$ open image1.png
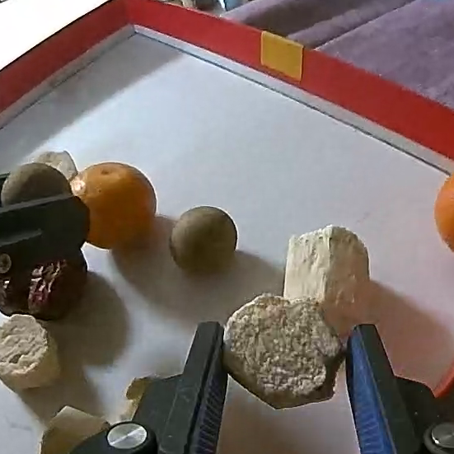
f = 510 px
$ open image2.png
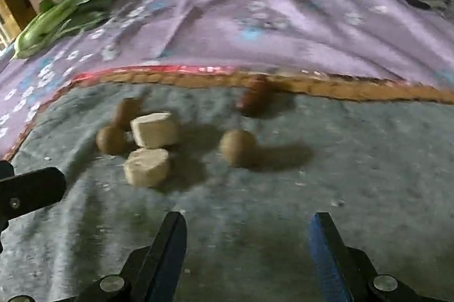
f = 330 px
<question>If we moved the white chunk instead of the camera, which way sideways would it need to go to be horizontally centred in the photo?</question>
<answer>right</answer>
